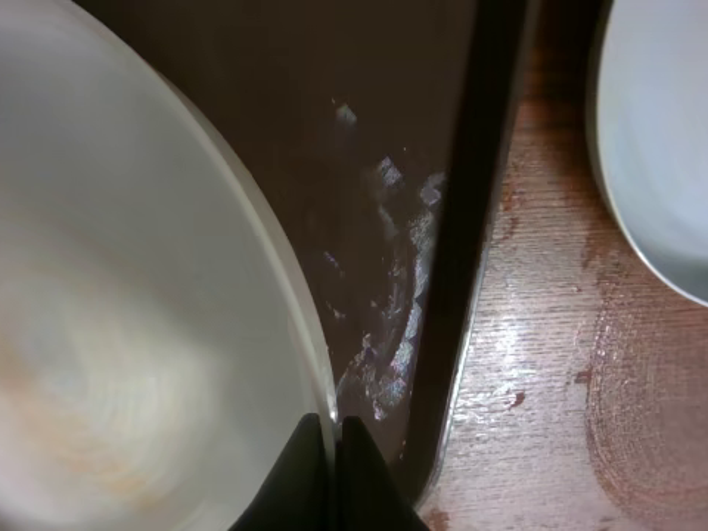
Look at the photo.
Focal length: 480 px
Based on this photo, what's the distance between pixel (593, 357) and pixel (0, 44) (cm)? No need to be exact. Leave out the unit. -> 24
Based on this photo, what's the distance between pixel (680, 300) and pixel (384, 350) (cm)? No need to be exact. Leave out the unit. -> 13
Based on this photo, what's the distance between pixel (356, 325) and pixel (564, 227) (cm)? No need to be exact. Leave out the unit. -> 9
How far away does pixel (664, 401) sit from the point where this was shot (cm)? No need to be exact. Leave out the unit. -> 23
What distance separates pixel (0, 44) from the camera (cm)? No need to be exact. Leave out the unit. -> 11
